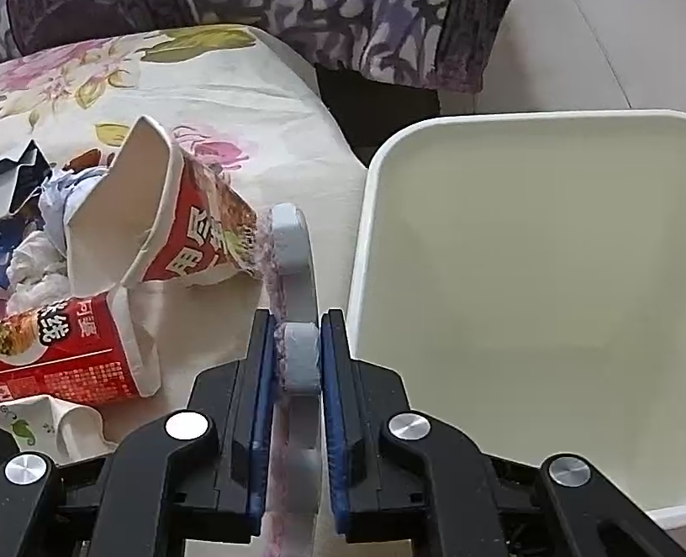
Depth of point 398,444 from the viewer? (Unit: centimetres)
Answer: 7.8 centimetres
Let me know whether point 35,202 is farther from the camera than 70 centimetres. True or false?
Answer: false
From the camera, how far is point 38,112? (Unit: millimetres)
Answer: 397 millimetres
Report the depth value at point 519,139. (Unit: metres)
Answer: 0.284 metres
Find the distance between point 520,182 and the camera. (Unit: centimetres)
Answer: 30.3 centimetres
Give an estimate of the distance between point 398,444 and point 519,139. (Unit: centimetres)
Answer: 24.9 centimetres
